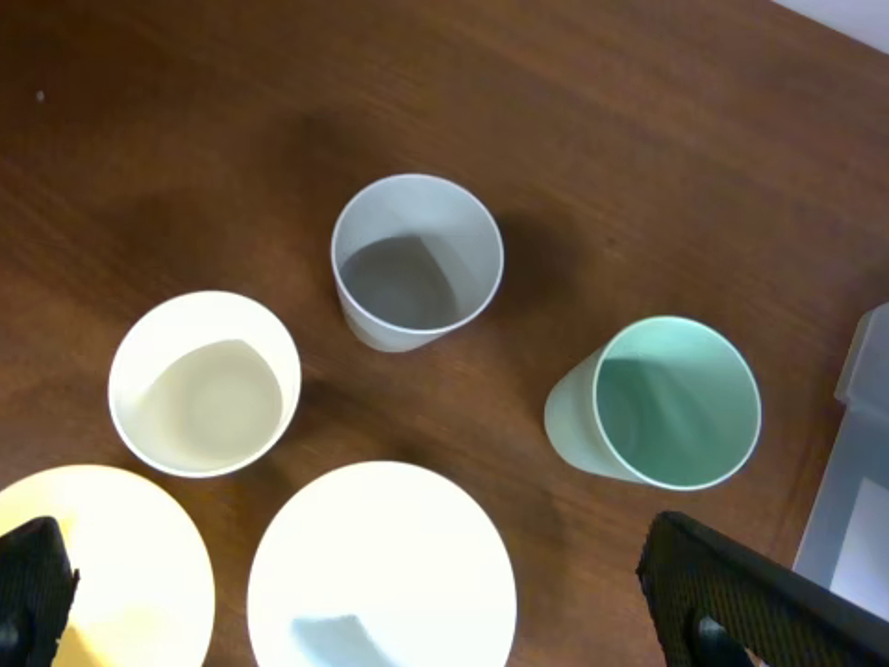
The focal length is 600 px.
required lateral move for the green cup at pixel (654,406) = right
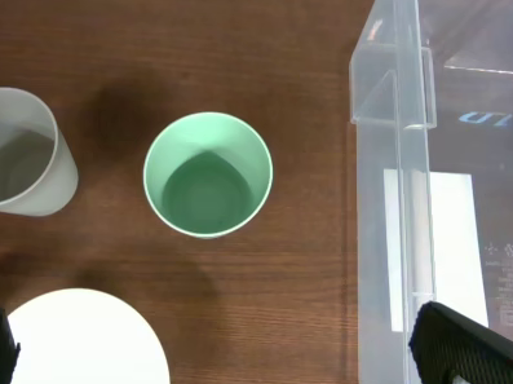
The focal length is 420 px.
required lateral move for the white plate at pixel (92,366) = left
